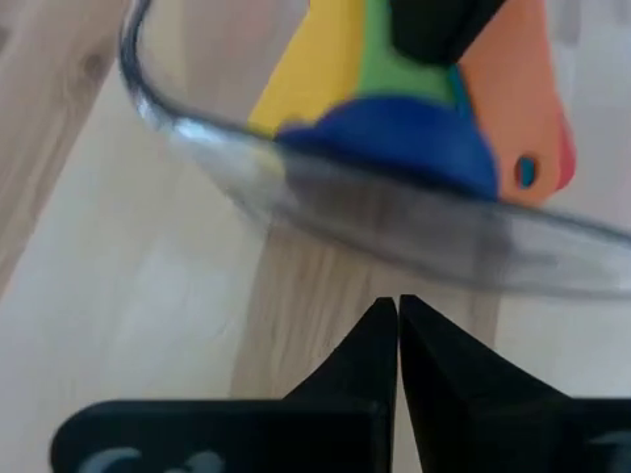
The spot at pixel (134,389) or the spot at pixel (5,84), which one's closer?
spot at pixel (134,389)
The spot at pixel (229,36) and the spot at pixel (218,243): which one is nearer to the camera?
spot at pixel (218,243)
how far away is the spot at pixel (278,283) from the camera in this shot
Give it in m. Number only.
0.178
Is the spot at pixel (45,42) or the spot at pixel (246,363) the nearer one?
spot at pixel (246,363)
